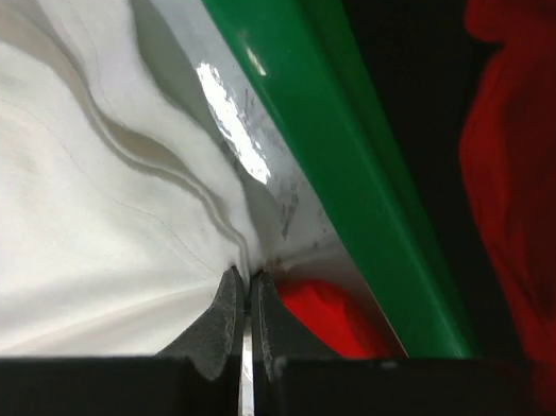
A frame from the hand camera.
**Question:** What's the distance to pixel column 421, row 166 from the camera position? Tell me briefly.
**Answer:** I'd estimate 124 mm.

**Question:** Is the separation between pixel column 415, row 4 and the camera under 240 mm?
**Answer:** yes

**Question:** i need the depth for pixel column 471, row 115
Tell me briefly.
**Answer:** The depth is 114 mm.

